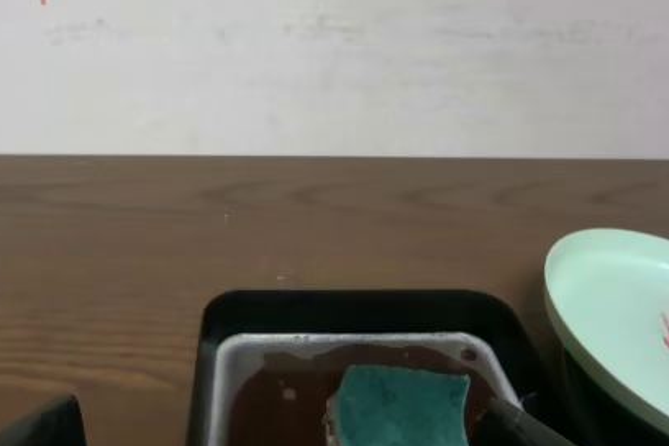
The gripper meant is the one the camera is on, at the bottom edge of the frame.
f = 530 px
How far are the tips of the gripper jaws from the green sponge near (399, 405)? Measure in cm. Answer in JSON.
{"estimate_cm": 19.3}
